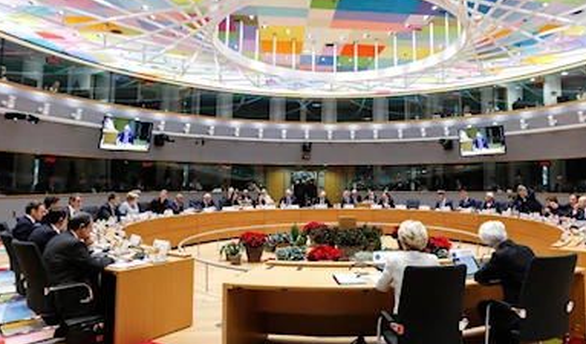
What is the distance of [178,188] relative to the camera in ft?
48.9

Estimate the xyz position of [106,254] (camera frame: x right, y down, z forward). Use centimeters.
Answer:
(-200, 91, 440)

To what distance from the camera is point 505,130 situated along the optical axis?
40.1 feet

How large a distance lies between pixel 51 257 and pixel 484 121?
13.2 m

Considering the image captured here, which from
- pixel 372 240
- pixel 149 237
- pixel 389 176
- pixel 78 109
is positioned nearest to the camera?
pixel 372 240

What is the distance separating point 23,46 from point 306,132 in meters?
9.07

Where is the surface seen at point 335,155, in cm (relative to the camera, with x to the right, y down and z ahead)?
(189, -71, 1547)

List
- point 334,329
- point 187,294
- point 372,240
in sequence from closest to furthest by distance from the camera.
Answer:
1. point 334,329
2. point 187,294
3. point 372,240

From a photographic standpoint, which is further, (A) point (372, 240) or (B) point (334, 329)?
(A) point (372, 240)

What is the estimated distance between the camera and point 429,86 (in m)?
14.0

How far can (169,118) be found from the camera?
14.4 metres

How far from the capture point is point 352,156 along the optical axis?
1535 cm

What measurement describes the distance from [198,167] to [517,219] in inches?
450

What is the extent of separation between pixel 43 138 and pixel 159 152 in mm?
3480

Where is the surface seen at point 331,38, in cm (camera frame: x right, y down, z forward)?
(116, -379, 1053)

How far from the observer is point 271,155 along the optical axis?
51.2ft

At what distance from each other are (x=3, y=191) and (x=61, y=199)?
4.60 ft

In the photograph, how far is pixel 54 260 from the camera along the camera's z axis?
3696 millimetres

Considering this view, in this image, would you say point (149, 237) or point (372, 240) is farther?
point (149, 237)

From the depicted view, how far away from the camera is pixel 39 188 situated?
11630 mm

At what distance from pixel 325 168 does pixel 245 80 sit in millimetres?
4850

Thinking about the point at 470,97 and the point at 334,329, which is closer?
the point at 334,329

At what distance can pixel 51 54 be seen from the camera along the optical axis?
38.6 ft
